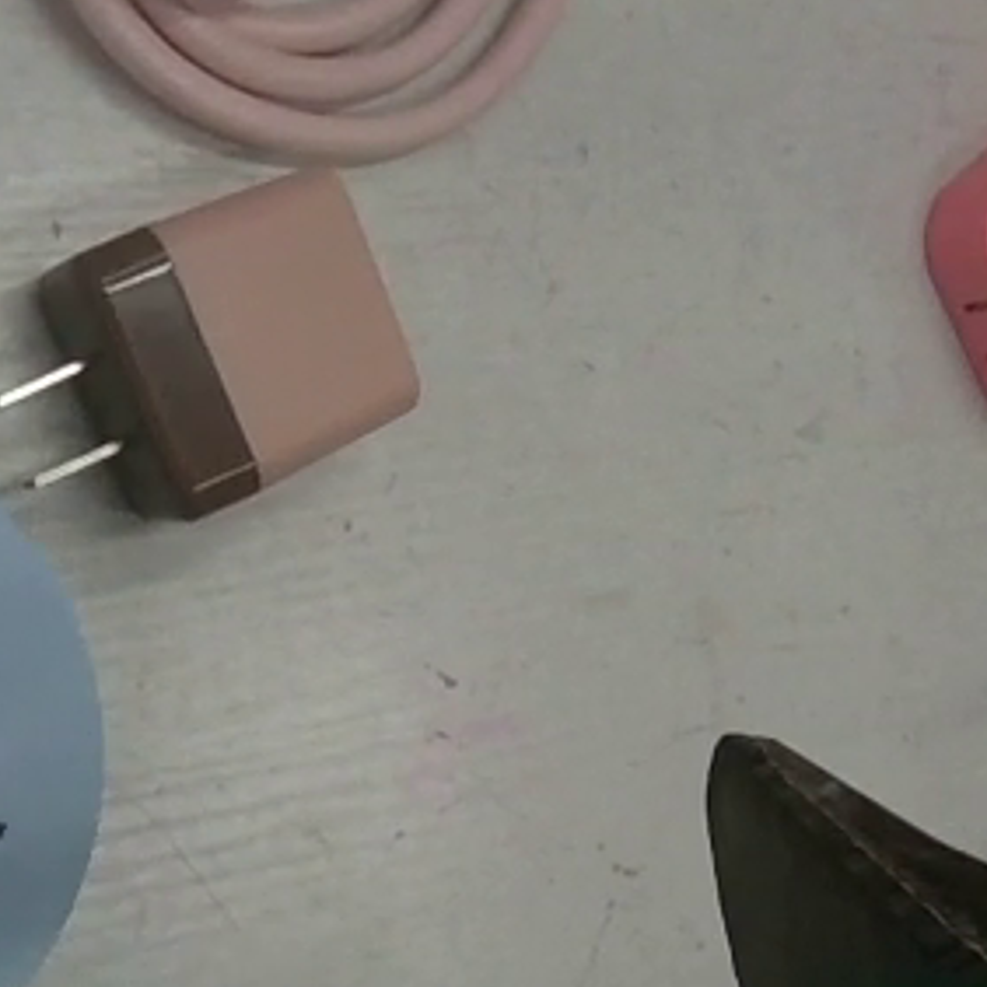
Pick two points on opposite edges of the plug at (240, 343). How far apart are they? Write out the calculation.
Physical size ≈ 4.8 cm
Edge pixels: (87, 408), (384, 284)
Size in pixels = √((384 - 87)² + (408 - 284)²) = 322 px
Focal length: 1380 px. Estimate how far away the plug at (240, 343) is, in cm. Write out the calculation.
Depth = focal length · physical size / size in pixels = 1380 · 4.8 / 322 = 20.6 cm
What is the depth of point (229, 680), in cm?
23.0
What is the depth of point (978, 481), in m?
0.307
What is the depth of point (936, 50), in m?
0.291
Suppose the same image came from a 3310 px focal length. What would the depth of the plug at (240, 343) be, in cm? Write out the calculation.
Depth = focal length · physical size / size in pixels = 3310 · 4.8 / 322 = 49.3 cm
